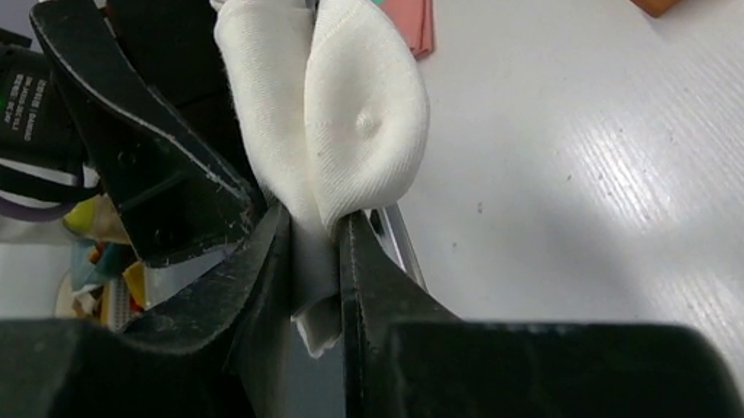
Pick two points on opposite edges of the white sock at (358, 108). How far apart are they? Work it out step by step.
Actual span ≈ 3.0 cm
Endpoints: (304, 108), (427, 108)
Span in the image = 427 - 304 = 123 px
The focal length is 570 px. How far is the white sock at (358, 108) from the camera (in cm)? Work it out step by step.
Depth = focal length · actual span / span in the image = 570 · 3.0 / 123 = 13.9 cm
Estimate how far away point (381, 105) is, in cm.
13.6
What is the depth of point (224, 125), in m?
0.222
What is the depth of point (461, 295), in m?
0.482
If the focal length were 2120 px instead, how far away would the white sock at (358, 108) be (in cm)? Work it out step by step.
Depth = focal length · actual span / span in the image = 2120 · 3.0 / 123 = 51.7 cm
